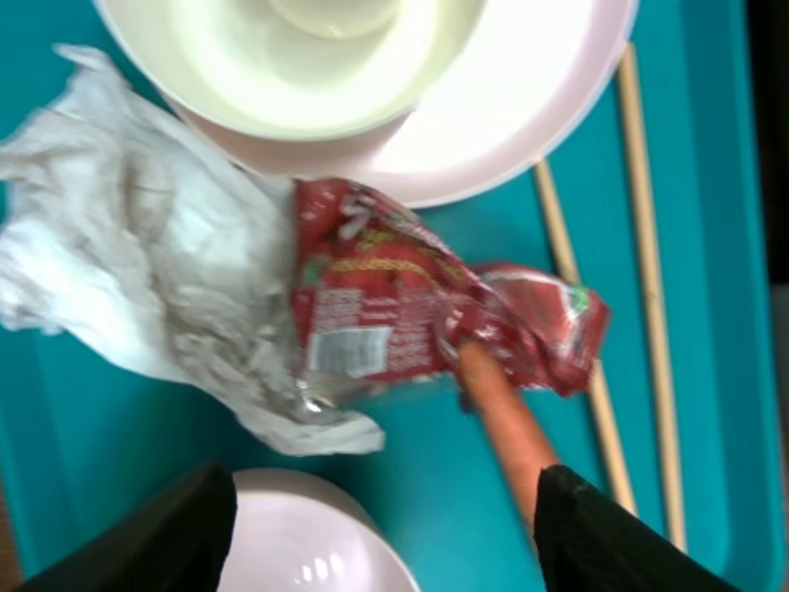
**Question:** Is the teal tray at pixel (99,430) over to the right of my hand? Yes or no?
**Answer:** no

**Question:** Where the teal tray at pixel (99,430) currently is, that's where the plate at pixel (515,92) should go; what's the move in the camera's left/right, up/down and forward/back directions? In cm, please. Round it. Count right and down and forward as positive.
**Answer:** [-16, 13, 0]

